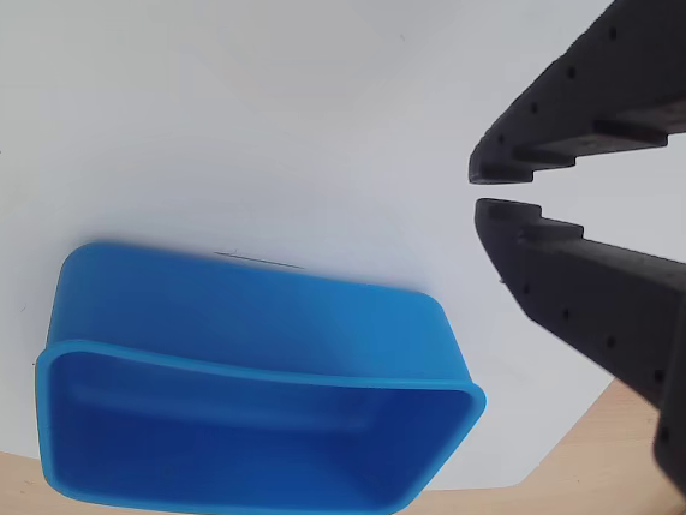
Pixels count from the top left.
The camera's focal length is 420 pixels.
Estimate, in the real 3D scene, the distance from the point at (269, 511) to the point at (370, 354). Roughly is fine.
=> 7 in
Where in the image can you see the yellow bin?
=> I can't find the yellow bin in this picture.
Any bin in view? True or false?
=> true
